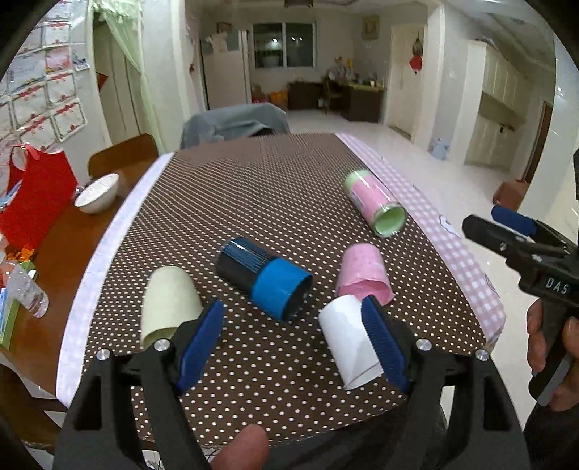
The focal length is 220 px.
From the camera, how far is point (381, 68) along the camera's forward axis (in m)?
2.859

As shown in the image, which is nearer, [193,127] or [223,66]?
[193,127]

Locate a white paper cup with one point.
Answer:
(347,344)

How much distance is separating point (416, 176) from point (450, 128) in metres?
1.431

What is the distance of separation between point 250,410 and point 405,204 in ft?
1.519

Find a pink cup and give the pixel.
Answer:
[364, 277]

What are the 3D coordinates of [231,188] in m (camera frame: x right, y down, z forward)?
(-0.132, -0.120, 0.480)

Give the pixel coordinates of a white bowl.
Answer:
(97, 193)

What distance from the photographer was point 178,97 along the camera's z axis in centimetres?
167.6

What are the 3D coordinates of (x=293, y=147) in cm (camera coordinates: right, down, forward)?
(0.9, -29.5, 64.9)

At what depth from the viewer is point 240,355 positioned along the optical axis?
22.7 centimetres

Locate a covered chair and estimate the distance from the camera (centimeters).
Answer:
(233, 125), 88.6 centimeters

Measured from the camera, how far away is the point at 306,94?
12.525 feet

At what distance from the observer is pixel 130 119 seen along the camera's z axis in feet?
5.067

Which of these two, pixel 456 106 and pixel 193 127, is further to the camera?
pixel 456 106

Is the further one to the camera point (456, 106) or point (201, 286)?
point (456, 106)

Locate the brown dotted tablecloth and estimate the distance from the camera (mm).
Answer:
[275,188], 474 mm

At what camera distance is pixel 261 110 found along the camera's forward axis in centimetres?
88.5

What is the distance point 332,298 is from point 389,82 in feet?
13.666

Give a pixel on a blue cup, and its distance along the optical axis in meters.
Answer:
[266,277], 0.236 meters

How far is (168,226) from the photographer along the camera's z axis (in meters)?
0.397

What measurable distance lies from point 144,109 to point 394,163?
107.72 inches

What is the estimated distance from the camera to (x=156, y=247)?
35.5cm
